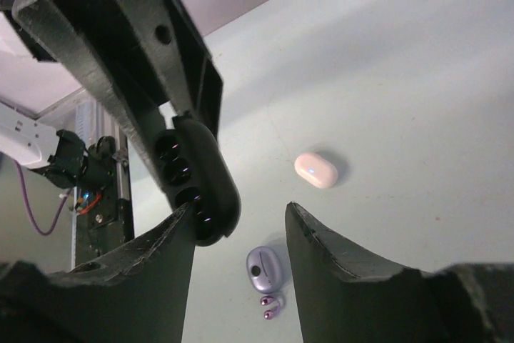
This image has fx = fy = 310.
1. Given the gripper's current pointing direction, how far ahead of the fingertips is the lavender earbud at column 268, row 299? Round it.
Close to 2 in.
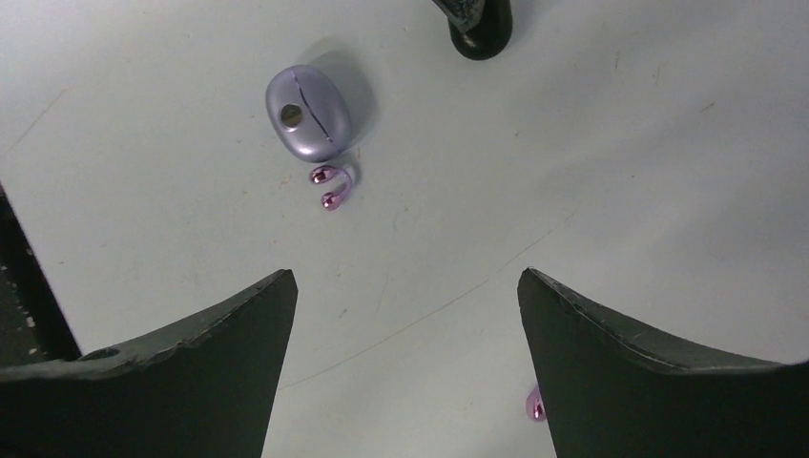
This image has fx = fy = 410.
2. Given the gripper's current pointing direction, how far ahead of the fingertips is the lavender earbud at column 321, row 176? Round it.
Close to 5 in.
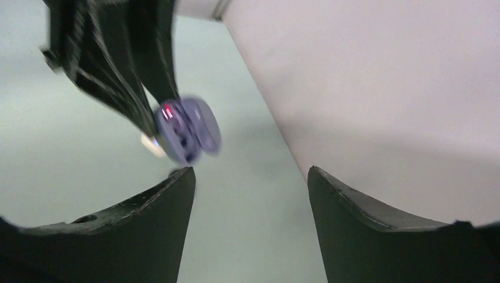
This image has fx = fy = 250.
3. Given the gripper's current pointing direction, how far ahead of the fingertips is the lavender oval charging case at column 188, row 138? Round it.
Close to 3 in.
